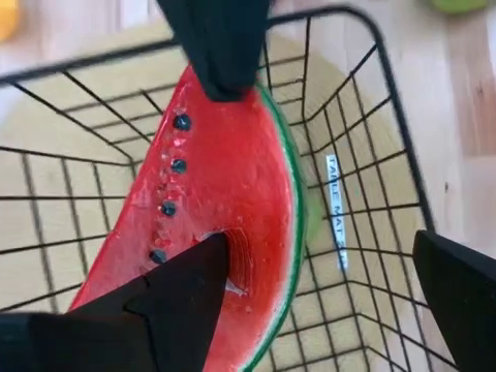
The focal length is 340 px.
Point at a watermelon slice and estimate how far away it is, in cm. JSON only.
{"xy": [217, 184], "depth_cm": 10.8}
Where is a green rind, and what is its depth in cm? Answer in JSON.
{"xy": [288, 143], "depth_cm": 10.3}
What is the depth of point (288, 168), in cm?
10.2
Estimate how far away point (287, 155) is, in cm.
10.2
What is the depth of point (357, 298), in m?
0.286
